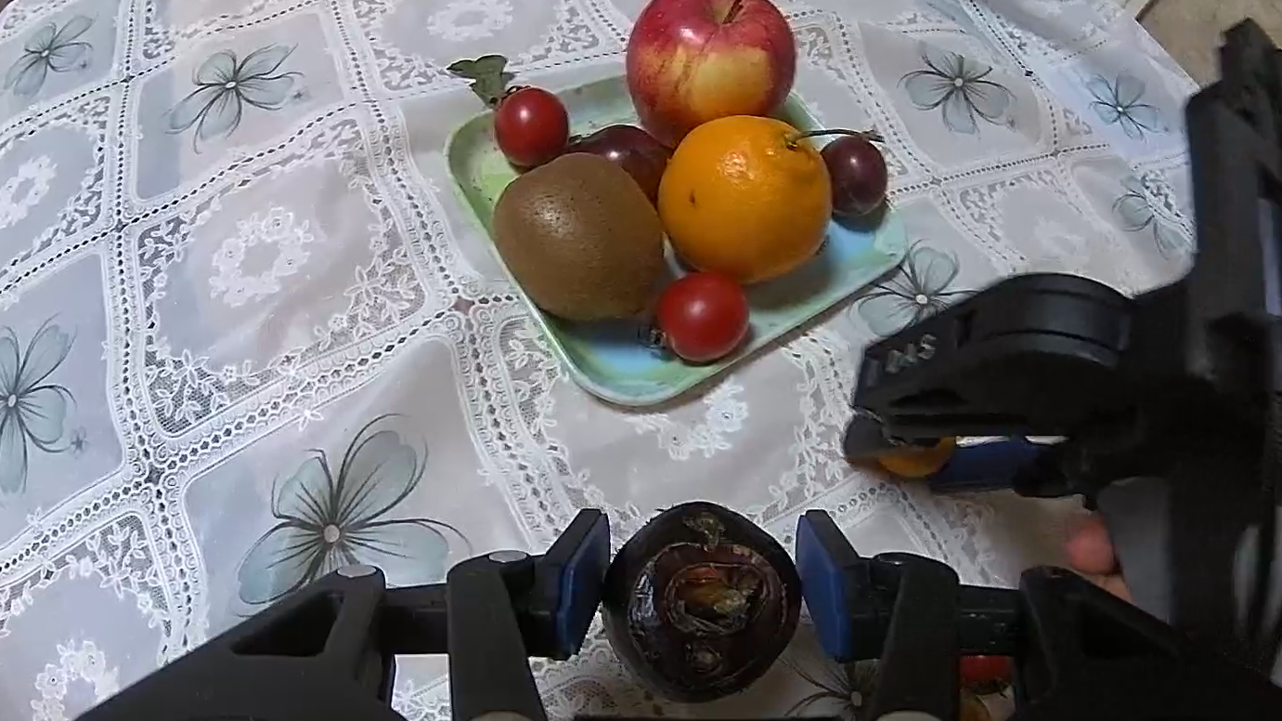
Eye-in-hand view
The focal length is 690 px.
Query: Before I do anything, I need to know how wide the kiwi is. In m, please. Round it. Reply in plain English.
Result: The width of the kiwi is 0.06 metres.
Query: Work out how far the kiwi near x=576, y=251 is from the dark wrinkled fruit near x=702, y=618. In m, please. Round it. Reply in plain English.
Result: Measured point to point, the kiwi and the dark wrinkled fruit are 0.13 metres apart.
Query: closer one? the dark wrinkled fruit / the apple
Reply in plain English.
Result: Comparing the dark wrinkled fruit with the apple, the nearer to the camera is the dark wrinkled fruit.
